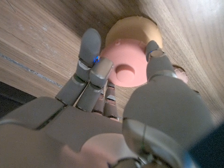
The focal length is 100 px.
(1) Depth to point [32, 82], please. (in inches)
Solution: 15.1 inches
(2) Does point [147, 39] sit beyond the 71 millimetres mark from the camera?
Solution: yes
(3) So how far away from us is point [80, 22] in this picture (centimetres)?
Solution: 17.2 centimetres
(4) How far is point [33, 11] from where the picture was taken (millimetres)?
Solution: 171 millimetres
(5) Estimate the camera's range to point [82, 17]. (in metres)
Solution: 0.164 metres
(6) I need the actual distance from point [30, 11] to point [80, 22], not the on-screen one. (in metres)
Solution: 0.085 metres
